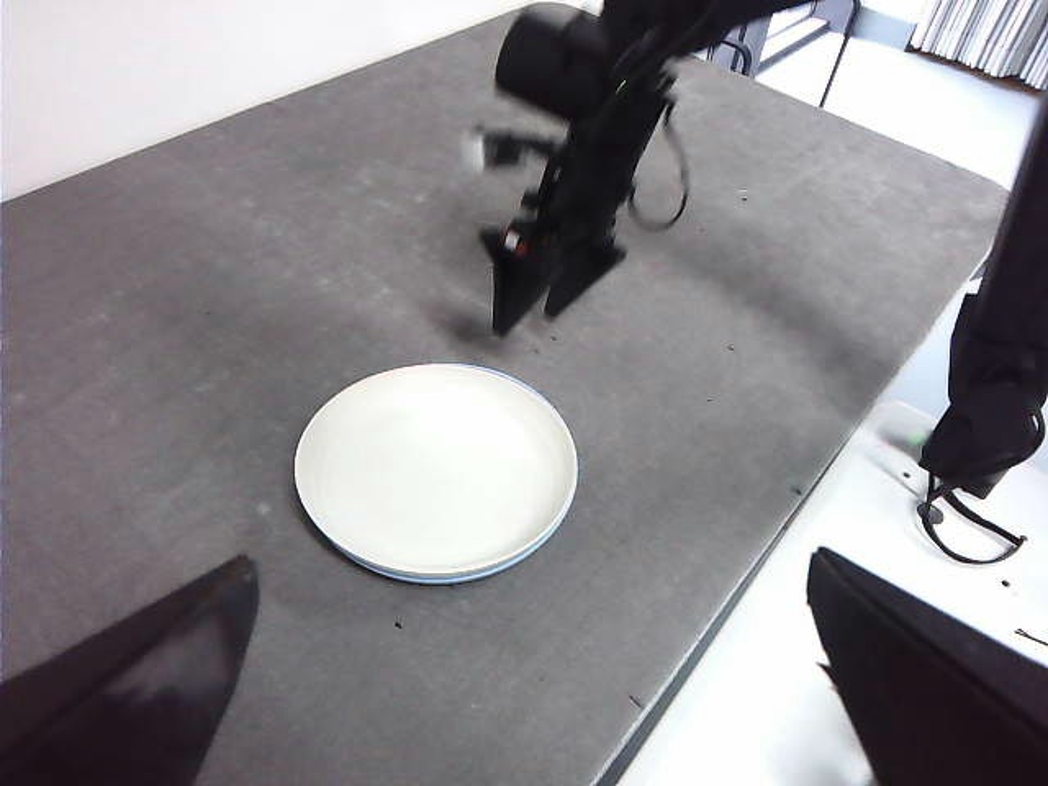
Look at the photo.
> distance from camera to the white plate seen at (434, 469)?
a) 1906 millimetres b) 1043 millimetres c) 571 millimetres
c) 571 millimetres
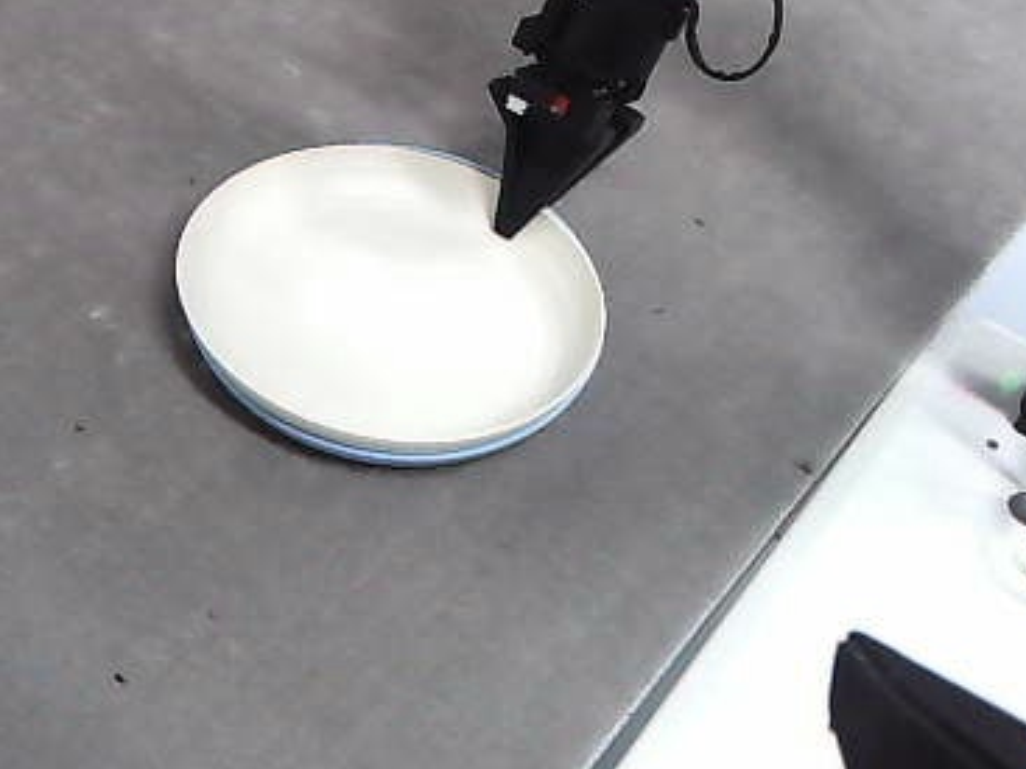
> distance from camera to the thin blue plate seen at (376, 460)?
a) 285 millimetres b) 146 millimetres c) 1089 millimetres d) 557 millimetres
d) 557 millimetres
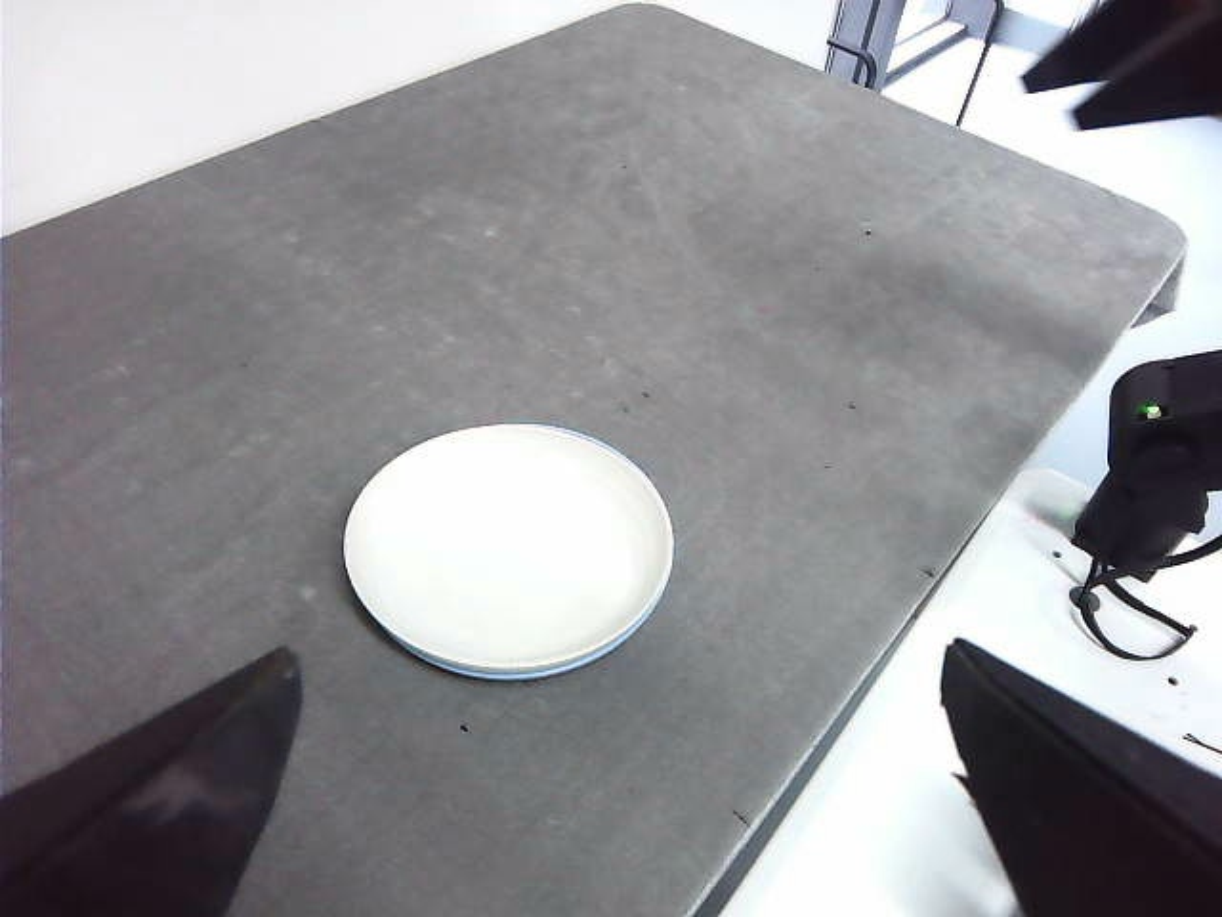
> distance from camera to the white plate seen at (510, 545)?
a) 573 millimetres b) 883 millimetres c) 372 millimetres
a) 573 millimetres
